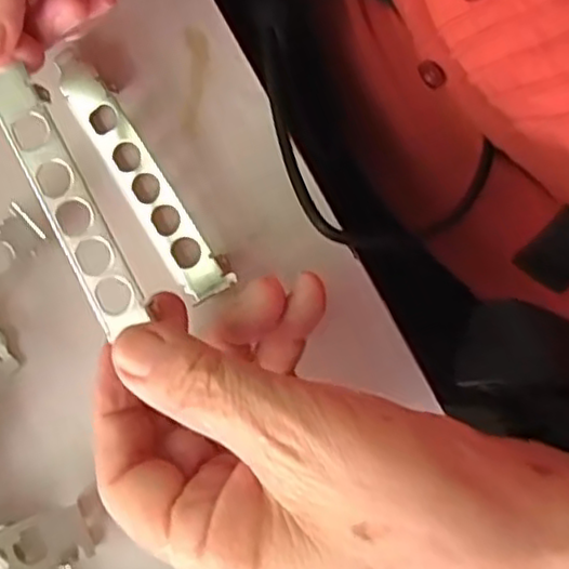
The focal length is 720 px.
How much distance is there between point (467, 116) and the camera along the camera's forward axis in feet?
1.066

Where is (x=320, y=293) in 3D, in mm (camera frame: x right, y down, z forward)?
(11, 2, 255)

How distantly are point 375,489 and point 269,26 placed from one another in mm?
201

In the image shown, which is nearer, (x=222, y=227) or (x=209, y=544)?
(x=209, y=544)

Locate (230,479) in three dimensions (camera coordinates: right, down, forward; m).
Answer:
(-0.017, 0.057, 0.225)

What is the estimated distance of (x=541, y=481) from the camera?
22.0 cm

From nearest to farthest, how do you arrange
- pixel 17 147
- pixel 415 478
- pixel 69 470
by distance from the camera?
pixel 415 478
pixel 17 147
pixel 69 470

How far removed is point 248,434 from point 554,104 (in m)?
0.136

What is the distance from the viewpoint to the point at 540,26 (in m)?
0.225

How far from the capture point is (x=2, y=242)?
0.889 ft

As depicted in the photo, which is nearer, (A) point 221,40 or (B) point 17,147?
(B) point 17,147

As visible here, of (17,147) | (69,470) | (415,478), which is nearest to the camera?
(415,478)

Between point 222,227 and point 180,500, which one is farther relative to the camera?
point 222,227

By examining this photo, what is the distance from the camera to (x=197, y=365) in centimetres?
22.1

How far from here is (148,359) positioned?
8.92 inches

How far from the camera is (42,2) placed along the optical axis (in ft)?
0.791

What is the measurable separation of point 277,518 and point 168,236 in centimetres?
12.0

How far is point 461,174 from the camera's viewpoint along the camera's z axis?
1.210 feet

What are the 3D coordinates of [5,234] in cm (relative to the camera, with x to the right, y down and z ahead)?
(-11.1, -1.9, 27.3)

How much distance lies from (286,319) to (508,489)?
0.081 meters

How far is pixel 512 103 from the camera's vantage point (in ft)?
0.832

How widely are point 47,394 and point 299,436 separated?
0.409 ft

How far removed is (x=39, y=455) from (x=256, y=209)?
13.1cm
